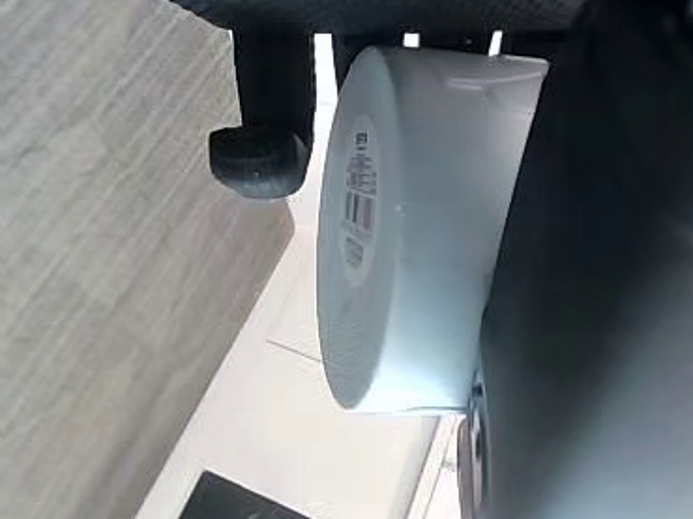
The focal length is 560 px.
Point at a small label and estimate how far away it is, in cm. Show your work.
Pixel: (358, 214)
Opposite edges: (359, 117), (359, 285)
Size in the image = 285 − 117 = 168 px
Physical size ≈ 3.1 cm
Depth = focal length × physical size / size in the image = 560 × 3.1 / 168 = 10.3 cm
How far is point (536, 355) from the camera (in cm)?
6.4
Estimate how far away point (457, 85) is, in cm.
9.1
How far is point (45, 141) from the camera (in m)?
0.978
